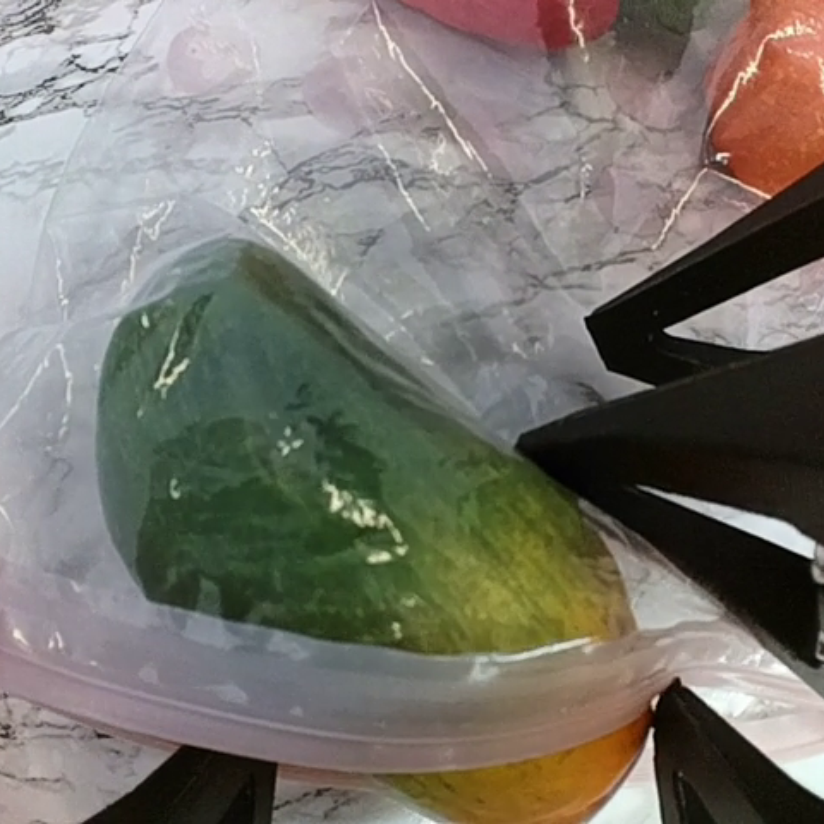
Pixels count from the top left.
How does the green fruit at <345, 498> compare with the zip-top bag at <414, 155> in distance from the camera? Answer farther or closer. closer
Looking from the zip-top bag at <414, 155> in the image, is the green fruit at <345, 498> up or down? down
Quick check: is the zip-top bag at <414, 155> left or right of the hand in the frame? left
